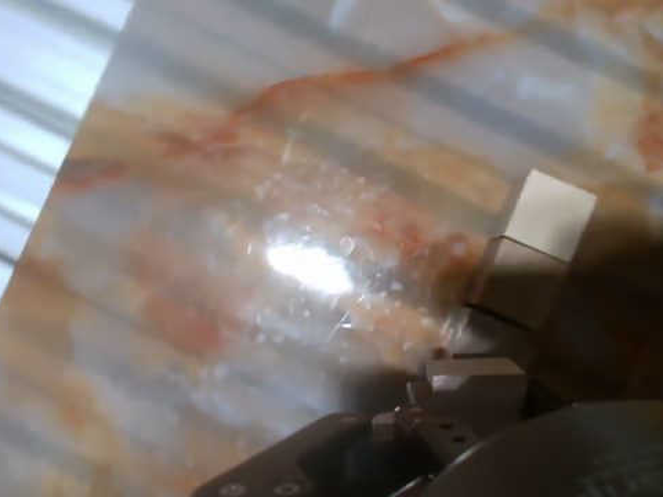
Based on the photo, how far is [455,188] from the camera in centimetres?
28.3

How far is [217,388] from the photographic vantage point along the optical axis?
28.6 centimetres

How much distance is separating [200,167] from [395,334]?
0.117 m

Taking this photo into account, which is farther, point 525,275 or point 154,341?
point 154,341

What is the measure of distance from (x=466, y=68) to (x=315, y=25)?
0.072 metres

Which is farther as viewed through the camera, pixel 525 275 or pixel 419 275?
pixel 419 275

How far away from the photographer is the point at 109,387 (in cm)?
28.9

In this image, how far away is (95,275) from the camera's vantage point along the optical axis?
0.957ft

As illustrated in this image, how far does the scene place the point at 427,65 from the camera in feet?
0.939

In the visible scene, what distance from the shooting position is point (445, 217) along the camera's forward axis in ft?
0.926

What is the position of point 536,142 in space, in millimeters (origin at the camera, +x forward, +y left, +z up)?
(281, -94, 48)

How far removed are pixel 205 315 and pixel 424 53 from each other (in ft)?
0.514

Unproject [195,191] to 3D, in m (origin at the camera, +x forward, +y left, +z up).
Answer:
(0.290, 0.062, 0.026)

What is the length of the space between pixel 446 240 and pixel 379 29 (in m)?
0.102

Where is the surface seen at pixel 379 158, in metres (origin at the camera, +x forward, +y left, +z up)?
(0.285, -0.022, 0.041)

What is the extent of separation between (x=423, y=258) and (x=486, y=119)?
0.231 ft

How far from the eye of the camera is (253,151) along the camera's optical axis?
0.289 meters

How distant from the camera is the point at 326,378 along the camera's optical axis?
0.283m

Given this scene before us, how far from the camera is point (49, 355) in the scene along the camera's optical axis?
0.291 meters

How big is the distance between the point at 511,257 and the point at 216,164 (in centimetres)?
13.9

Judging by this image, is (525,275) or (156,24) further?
(156,24)
